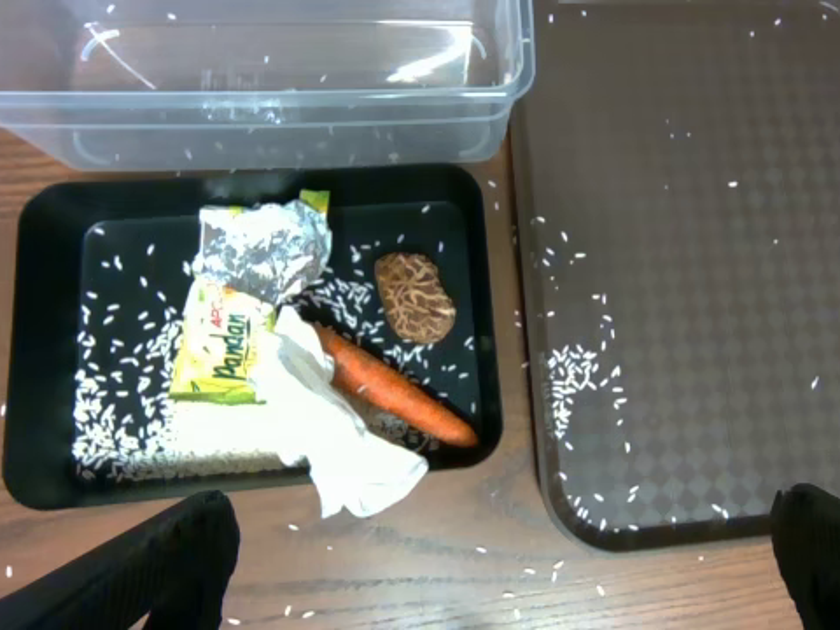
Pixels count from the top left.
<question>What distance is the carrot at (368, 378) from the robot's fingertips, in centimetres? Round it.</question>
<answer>26 centimetres</answer>
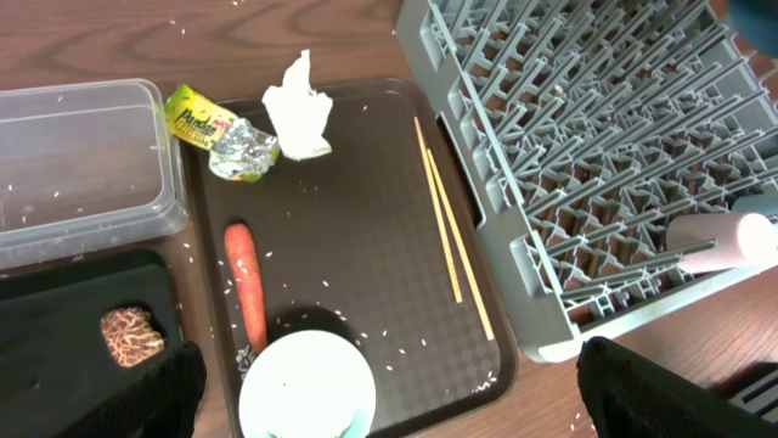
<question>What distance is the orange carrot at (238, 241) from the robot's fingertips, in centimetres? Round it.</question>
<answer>34 centimetres</answer>
